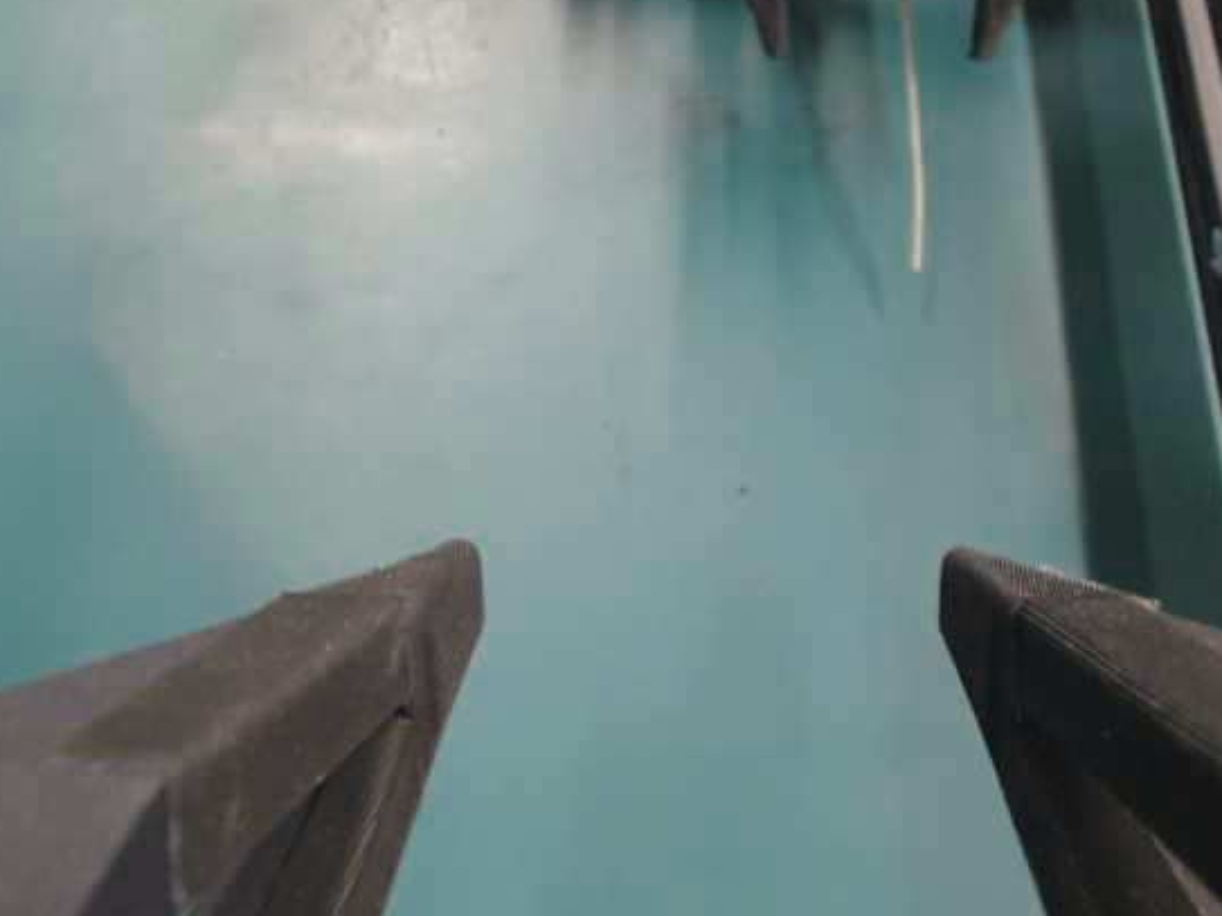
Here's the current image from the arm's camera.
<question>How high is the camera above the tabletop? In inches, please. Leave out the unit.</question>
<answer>10.1</answer>
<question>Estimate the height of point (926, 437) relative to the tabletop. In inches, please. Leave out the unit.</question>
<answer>0.0</answer>
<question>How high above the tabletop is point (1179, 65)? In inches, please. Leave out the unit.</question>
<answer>1.1</answer>
